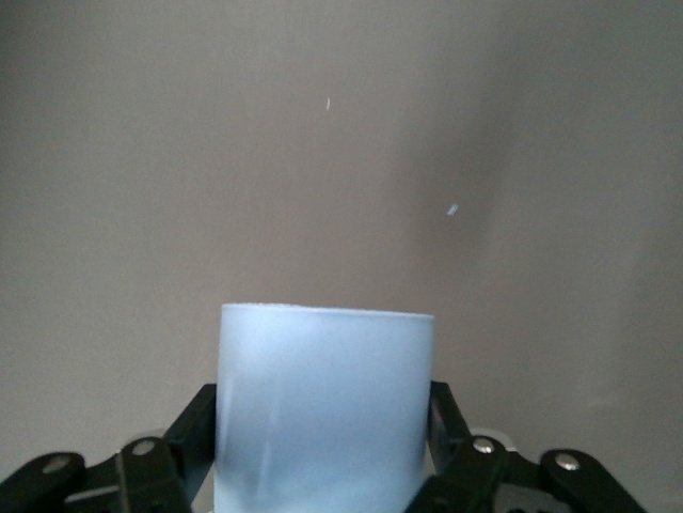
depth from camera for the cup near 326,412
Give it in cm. 10.8 cm.
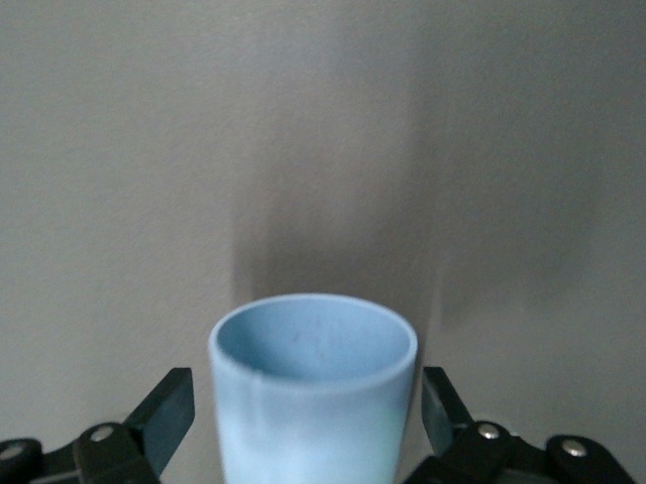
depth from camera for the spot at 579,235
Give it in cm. 18.0 cm.
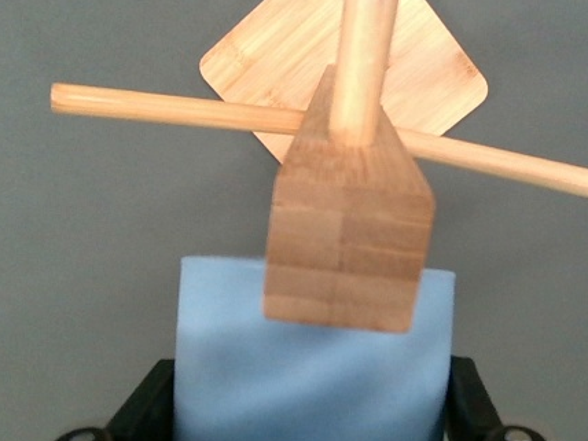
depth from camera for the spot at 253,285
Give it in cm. 12.1 cm.
